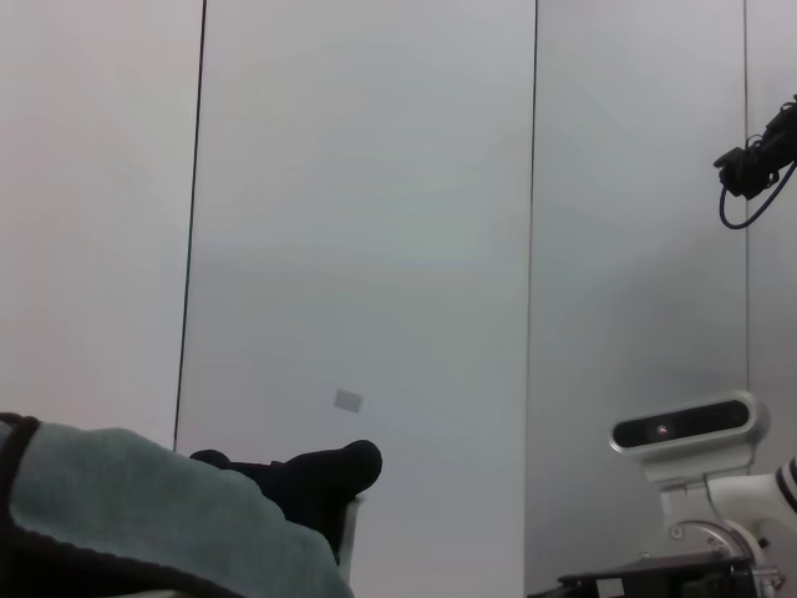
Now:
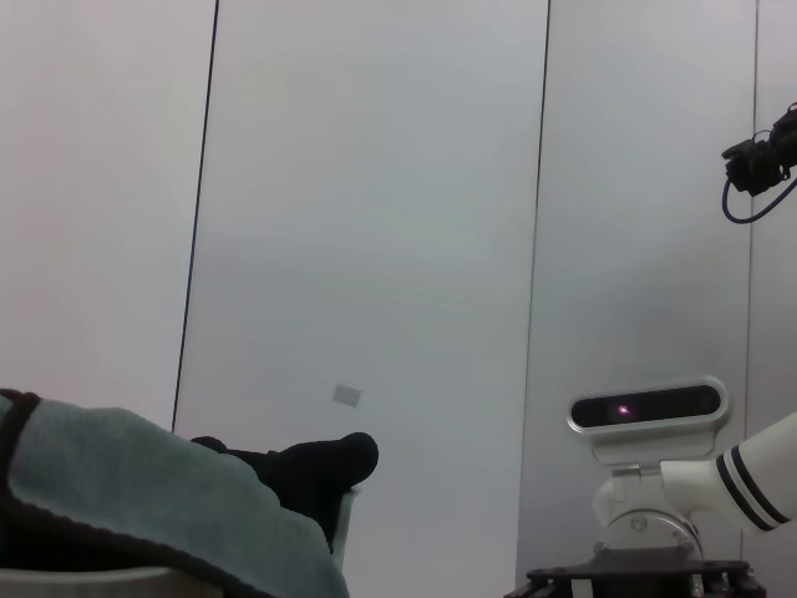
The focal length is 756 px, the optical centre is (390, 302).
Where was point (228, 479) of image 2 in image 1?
[232, 496]
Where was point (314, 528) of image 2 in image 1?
[319, 541]
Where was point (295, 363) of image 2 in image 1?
[295, 370]
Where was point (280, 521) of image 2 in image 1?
[285, 535]
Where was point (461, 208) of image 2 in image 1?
[456, 209]
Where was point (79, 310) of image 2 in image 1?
[75, 325]
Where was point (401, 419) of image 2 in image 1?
[403, 422]
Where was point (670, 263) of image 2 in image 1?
[666, 256]
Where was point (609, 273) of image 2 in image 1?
[606, 268]
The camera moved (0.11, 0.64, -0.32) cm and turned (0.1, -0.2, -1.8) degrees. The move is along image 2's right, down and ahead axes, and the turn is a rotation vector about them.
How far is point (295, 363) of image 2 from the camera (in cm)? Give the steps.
Match in image 1: (295, 370)
Lens distortion: small
With the camera's turn undone = (295, 370) rotated by (-0.1, 0.2, 1.8) degrees = (296, 368)
Shift in y = 368 - 363 = 5 px, too small to triangulate
Estimated depth: about 89.7 cm
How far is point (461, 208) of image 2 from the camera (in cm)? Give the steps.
Match in image 1: (456, 209)
Lens distortion: small
With the camera's turn undone = (456, 209) rotated by (-0.1, 0.2, 1.8) degrees = (462, 212)
Shift in y = 212 - 208 = 4 px, too small to triangulate
Estimated depth: about 90.9 cm
